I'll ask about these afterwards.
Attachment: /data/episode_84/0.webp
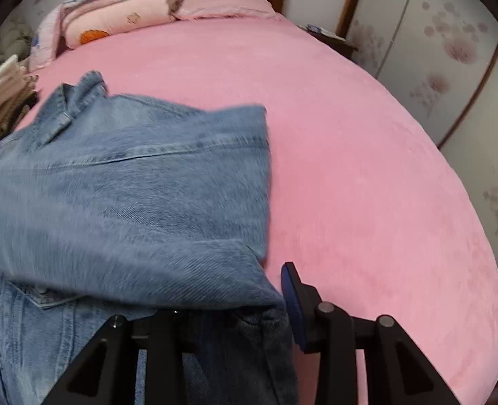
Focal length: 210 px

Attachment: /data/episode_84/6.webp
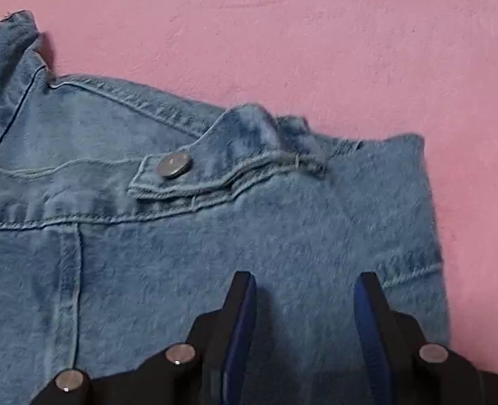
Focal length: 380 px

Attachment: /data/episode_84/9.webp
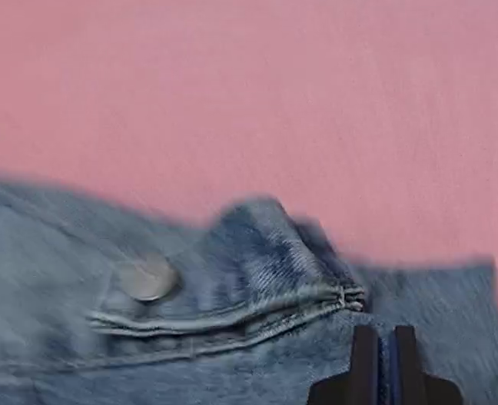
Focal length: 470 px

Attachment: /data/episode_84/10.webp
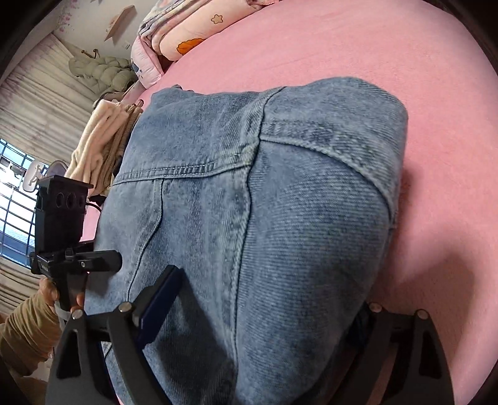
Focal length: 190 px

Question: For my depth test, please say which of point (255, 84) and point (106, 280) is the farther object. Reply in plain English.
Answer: Checking point (255, 84) against point (106, 280), the farther from the camera turns out to be point (255, 84).

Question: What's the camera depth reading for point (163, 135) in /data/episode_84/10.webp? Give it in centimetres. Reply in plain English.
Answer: The z-distance from the camera to point (163, 135) in /data/episode_84/10.webp is 13.3 cm.

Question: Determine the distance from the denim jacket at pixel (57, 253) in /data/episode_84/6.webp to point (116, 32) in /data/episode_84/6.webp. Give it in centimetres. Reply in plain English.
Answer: The denim jacket at pixel (57, 253) in /data/episode_84/6.webp and point (116, 32) in /data/episode_84/6.webp are 18.9 cm apart.

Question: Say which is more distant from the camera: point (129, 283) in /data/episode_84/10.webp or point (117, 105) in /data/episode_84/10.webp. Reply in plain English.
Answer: From the camera's viewpoint, the farther of point (129, 283) in /data/episode_84/10.webp and point (117, 105) in /data/episode_84/10.webp is point (117, 105) in /data/episode_84/10.webp.

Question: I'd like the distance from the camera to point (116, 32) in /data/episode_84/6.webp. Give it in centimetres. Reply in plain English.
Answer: The z-distance from the camera to point (116, 32) in /data/episode_84/6.webp is 26.3 cm.

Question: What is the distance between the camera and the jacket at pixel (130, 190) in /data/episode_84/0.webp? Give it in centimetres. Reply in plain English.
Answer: The jacket at pixel (130, 190) in /data/episode_84/0.webp sits 13.1 cm from the camera.

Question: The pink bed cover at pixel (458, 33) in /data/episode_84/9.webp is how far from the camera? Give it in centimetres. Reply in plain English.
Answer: The camera's distance to the pink bed cover at pixel (458, 33) in /data/episode_84/9.webp comes out to 22.3 cm.

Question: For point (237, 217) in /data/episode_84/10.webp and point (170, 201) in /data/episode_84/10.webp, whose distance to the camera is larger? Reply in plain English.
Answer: Of point (237, 217) in /data/episode_84/10.webp and point (170, 201) in /data/episode_84/10.webp, the one sitting further away is point (170, 201) in /data/episode_84/10.webp.

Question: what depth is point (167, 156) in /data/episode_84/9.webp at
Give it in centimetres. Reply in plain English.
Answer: Point (167, 156) in /data/episode_84/9.webp sits 20.1 cm from the camera.

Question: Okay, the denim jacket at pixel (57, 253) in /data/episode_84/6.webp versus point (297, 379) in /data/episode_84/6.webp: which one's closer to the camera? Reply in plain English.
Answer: Of the denim jacket at pixel (57, 253) in /data/episode_84/6.webp and point (297, 379) in /data/episode_84/6.webp, the shallower in depth is point (297, 379) in /data/episode_84/6.webp.

